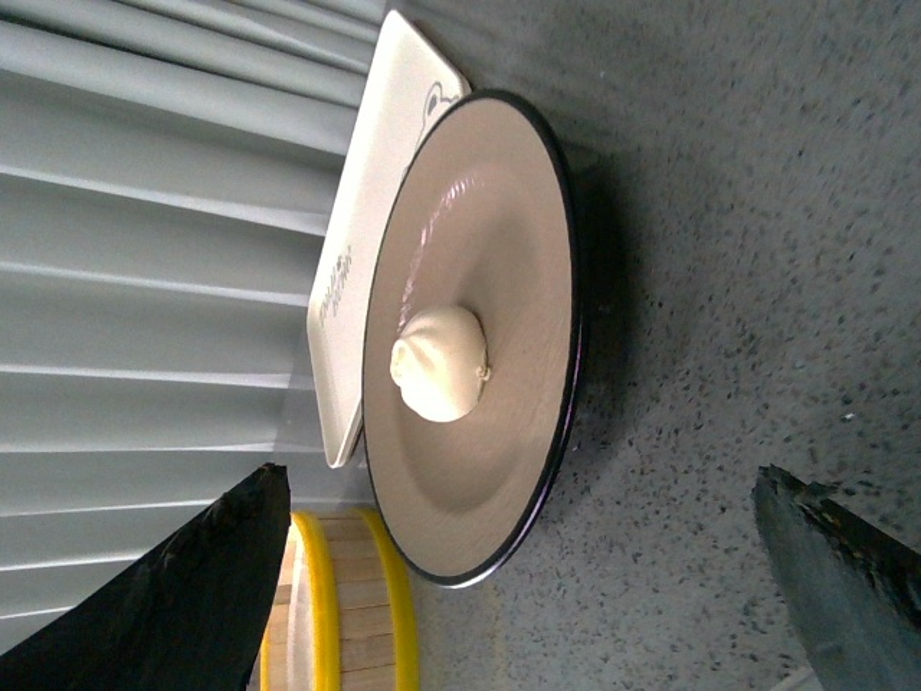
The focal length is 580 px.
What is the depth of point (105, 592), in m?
0.067
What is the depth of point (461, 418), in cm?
29.8
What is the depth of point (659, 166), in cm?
21.4
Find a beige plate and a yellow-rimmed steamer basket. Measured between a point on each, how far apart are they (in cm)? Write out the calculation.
Beige plate: at (478, 238), depth ≈ 29.3 cm
Yellow-rimmed steamer basket: at (340, 632), depth ≈ 35.8 cm
Gap in the image plane ≈ 24.9 cm
Depth gap = 35.8 - 29.3 = 6.5 cm
Total distance = √(gap in the image plane² + depth gap²) = √(24.9² + 6.5²) = 25.7 cm
